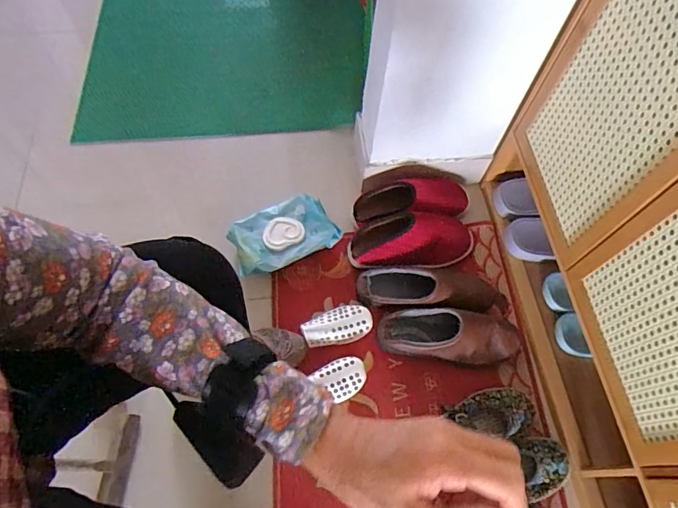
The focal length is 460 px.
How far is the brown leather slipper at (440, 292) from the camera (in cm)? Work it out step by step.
Edges: (355, 290), (505, 297)
True size across the line of sight ≈ 28.4 cm
Size in the image = √((505 - 355)² + (297 - 290)²) = 150 px
Distance from the camera = focal length · true size / size in the image = 460 · 28.4 / 150 = 87.1 cm
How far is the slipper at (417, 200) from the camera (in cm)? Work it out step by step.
Edges: (353, 206), (467, 194)
True size across the line of sight ≈ 23.2 cm
Size in the image = √((467 - 353)² + (206 - 194)²) = 115 px
Distance from the camera = focal length · true size / size in the image = 460 · 23.2 / 115 = 92.8 cm
